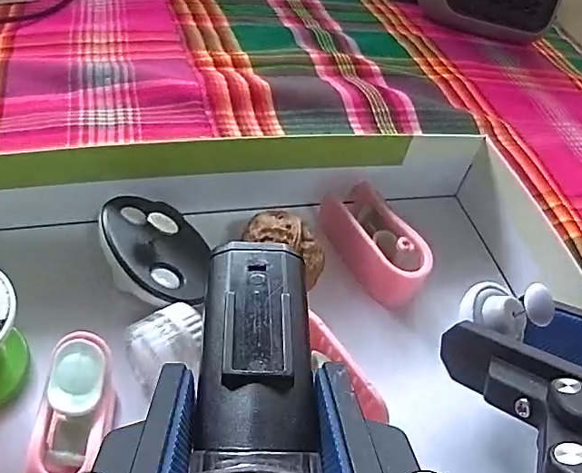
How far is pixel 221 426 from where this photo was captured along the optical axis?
105 mm

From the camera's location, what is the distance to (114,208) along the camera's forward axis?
6.65 inches

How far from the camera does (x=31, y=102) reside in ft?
0.771

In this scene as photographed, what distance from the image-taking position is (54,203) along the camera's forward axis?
18.0 centimetres

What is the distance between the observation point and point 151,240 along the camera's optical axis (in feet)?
0.558

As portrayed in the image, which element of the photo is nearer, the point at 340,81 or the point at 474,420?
the point at 474,420

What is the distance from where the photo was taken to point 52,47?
272 mm

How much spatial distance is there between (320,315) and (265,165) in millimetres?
56

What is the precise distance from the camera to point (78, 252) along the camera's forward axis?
0.600ft

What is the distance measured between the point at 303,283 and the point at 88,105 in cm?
16.3

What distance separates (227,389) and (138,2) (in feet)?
0.971

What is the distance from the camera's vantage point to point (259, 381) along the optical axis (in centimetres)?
11.0

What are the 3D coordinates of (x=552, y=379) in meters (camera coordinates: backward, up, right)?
(-0.130, -0.036, 0.068)

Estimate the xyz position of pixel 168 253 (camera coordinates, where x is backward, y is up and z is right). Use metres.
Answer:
(-0.172, -0.005, -0.038)

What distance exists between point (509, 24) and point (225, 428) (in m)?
0.379

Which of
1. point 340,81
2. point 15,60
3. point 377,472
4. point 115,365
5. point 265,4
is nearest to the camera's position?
point 377,472

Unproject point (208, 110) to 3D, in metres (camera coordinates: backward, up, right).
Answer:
(-0.253, 0.059, -0.038)

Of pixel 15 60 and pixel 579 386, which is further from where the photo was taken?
pixel 15 60

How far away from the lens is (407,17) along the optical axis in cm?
38.5

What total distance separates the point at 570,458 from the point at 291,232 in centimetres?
11.0

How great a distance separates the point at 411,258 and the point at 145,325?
97 mm

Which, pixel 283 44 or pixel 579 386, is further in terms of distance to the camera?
pixel 283 44

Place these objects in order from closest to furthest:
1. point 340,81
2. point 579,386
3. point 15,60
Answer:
1. point 579,386
2. point 15,60
3. point 340,81
